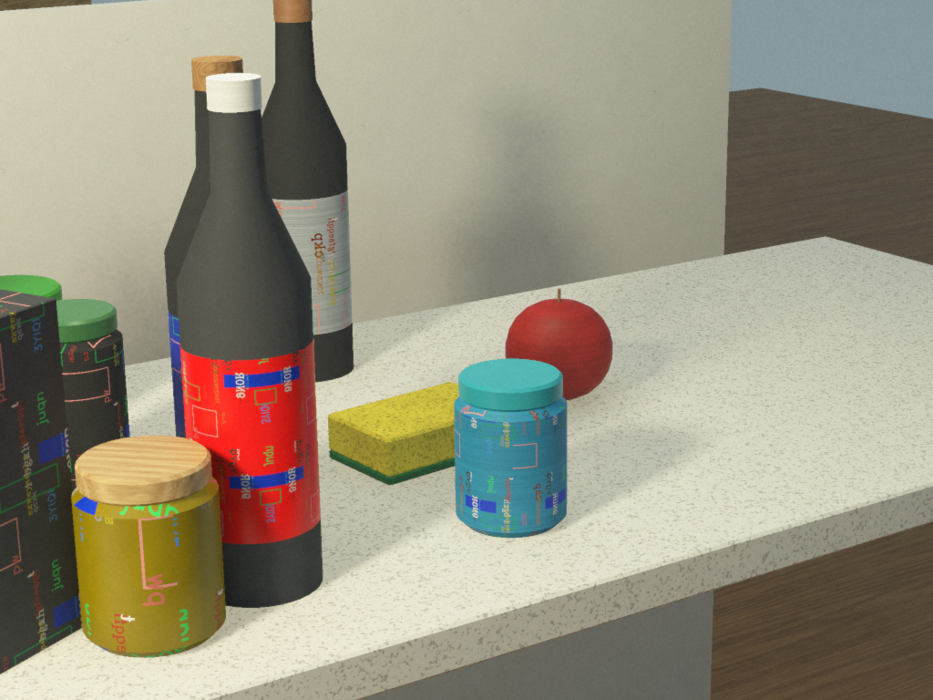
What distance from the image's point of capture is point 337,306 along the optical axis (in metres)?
1.412

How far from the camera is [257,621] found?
100.3 centimetres

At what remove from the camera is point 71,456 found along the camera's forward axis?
3.852ft

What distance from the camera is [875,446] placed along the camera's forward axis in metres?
1.262

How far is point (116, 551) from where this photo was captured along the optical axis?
0.938 m

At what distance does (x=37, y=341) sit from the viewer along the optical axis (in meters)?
0.933

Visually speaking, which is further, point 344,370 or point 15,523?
point 344,370

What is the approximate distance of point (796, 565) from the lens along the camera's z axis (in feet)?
8.958

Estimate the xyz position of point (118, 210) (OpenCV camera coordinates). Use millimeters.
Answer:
(-319, -129, 1620)

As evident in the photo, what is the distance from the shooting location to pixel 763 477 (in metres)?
1.207

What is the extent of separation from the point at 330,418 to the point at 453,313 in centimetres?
38.5

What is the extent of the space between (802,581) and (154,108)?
4.737ft

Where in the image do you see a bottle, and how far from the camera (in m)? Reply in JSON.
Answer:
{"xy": [251, 363], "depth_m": 0.977}

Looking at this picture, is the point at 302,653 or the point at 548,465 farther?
the point at 548,465

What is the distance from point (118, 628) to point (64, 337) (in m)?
0.267

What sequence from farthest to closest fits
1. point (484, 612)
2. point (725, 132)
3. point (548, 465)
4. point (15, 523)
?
1. point (725, 132)
2. point (548, 465)
3. point (484, 612)
4. point (15, 523)

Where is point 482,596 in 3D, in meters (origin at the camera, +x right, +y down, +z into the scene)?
(0.009, 0.144, 1.030)

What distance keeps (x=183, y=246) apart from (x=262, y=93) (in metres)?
0.651
